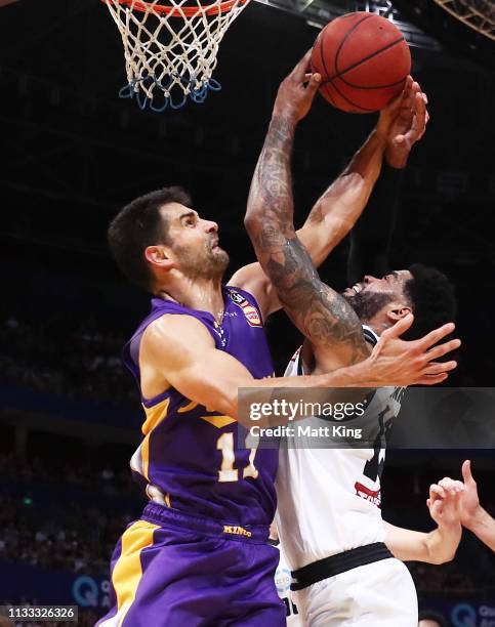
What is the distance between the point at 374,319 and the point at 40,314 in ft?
53.8

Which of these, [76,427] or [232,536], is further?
[76,427]

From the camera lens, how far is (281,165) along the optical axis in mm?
3627

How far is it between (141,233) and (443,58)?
44.1 ft

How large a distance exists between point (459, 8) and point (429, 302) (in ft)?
30.9

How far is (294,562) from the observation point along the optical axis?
3.65m

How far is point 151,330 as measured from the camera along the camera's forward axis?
3262mm

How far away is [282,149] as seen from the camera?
368 centimetres

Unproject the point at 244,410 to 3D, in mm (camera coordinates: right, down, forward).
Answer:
(-9, 286, 3045)

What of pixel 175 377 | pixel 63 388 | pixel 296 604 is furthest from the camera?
pixel 63 388

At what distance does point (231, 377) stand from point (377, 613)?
103 centimetres

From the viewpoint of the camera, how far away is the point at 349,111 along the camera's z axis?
4.06 metres

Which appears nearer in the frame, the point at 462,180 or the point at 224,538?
the point at 224,538

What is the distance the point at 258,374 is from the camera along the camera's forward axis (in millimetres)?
3443

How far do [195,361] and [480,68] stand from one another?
47.6ft

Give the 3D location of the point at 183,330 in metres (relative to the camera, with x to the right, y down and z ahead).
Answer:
(-0.20, 0.05, 3.20)

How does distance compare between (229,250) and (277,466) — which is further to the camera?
(229,250)

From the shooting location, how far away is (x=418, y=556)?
4.10 metres

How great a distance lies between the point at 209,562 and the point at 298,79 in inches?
70.4

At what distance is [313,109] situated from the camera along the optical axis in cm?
1772

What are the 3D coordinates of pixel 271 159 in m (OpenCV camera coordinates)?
(0.08, -0.54, 3.64)

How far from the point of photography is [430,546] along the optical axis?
158 inches

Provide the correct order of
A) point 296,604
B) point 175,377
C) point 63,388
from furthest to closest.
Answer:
point 63,388
point 296,604
point 175,377
